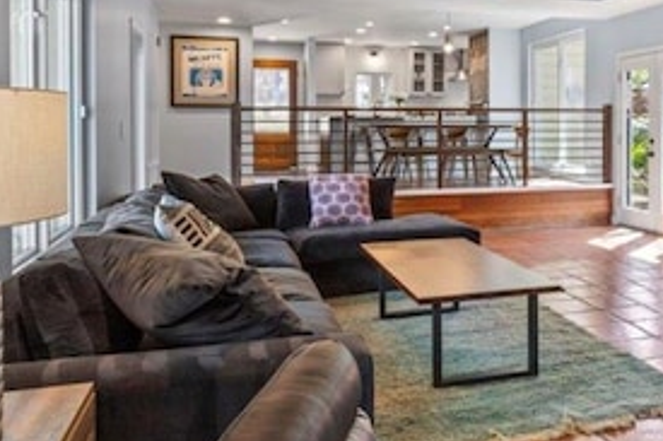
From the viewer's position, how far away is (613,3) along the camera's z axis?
668cm

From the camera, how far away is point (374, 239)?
5029 millimetres

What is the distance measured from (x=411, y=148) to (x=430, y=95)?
172 inches

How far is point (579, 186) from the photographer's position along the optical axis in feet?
25.3

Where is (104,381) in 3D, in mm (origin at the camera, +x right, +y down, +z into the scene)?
(-539, 386, 2005)

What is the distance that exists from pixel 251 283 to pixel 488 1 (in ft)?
17.5

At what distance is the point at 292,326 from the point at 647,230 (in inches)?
231

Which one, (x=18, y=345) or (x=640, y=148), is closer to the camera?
(x=18, y=345)

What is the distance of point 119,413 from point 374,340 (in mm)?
2145

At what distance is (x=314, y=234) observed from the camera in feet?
16.6

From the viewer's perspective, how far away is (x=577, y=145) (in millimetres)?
8646

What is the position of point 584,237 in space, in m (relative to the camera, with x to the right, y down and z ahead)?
(2.55, 0.18, 6.92)

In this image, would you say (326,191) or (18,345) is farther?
(326,191)

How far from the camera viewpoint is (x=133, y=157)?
21.4 ft

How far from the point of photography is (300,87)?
11864 millimetres

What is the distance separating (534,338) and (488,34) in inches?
301

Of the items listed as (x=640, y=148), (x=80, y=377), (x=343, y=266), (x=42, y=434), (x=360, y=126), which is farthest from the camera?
(x=360, y=126)

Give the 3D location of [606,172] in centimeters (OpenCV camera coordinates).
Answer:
(320, -54, 785)

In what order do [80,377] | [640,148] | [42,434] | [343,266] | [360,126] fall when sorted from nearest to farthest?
[42,434] < [80,377] < [343,266] < [640,148] < [360,126]

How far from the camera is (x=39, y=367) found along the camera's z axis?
203 cm

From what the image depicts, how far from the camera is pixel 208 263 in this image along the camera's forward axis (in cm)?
225

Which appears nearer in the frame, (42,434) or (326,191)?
(42,434)

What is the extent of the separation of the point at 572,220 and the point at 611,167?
0.80m
